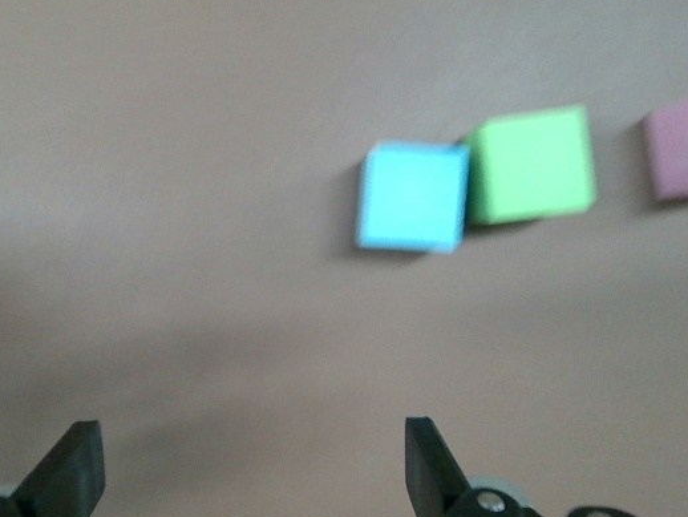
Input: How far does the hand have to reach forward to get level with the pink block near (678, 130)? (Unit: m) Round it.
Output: roughly 0.18 m
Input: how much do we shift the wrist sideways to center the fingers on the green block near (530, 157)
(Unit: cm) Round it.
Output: 16 cm to the right
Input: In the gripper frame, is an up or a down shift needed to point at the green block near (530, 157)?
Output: up
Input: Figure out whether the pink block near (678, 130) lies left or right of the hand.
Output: right
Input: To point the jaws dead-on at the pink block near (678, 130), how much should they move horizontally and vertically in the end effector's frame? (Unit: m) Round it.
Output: 0.27 m to the right / 0.11 m up
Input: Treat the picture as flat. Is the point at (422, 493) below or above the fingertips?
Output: below
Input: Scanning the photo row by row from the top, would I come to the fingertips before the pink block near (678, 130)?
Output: no
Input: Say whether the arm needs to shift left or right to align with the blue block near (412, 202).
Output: right
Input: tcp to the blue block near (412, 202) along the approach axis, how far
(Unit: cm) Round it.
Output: roughly 16 cm
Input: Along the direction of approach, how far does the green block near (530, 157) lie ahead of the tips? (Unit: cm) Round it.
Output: roughly 16 cm
